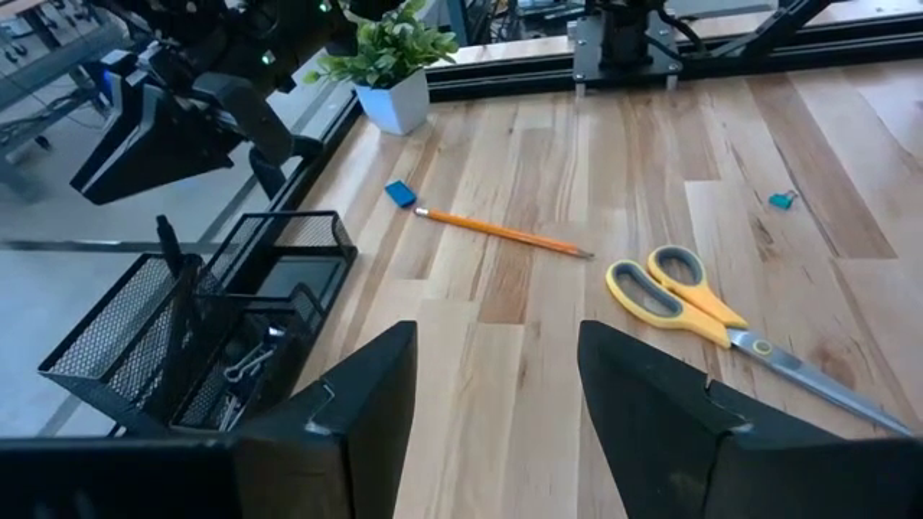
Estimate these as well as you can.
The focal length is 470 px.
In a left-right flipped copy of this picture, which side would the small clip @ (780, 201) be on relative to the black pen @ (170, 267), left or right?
Left.
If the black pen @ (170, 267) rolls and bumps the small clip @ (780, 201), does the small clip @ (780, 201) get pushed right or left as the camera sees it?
Right.
